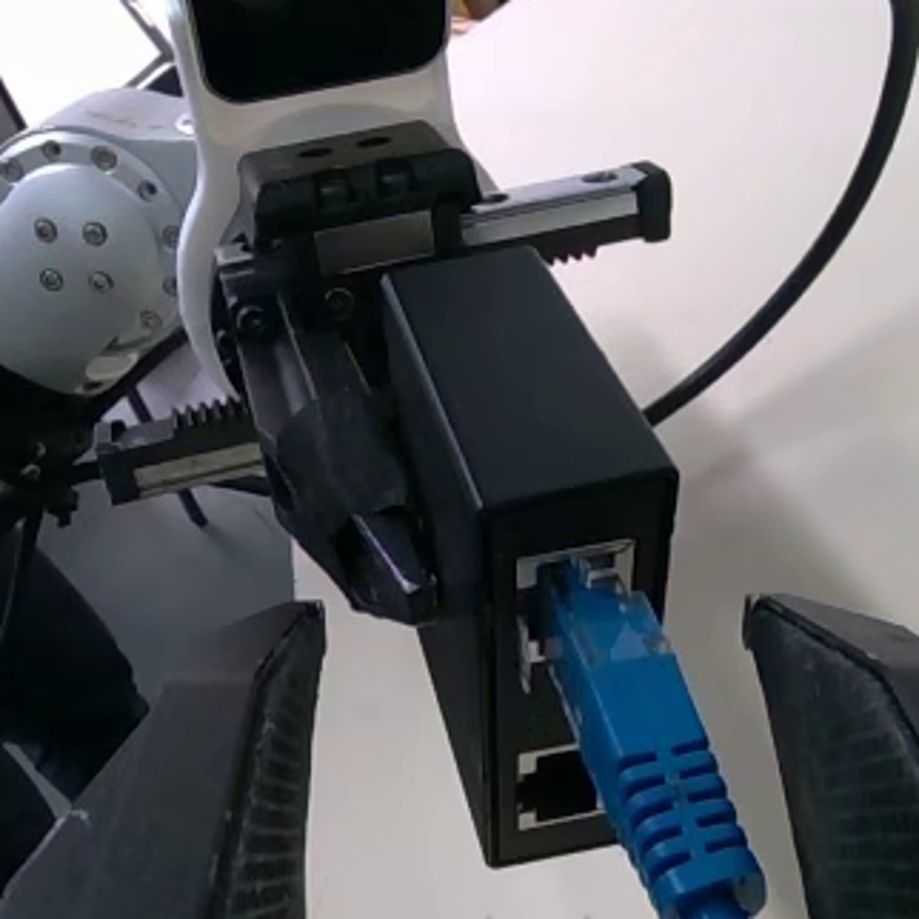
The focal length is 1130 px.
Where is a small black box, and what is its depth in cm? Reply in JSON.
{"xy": [535, 455], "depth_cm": 11.9}
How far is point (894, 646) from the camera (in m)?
0.087
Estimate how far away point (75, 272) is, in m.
0.266
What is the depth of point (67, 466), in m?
0.333
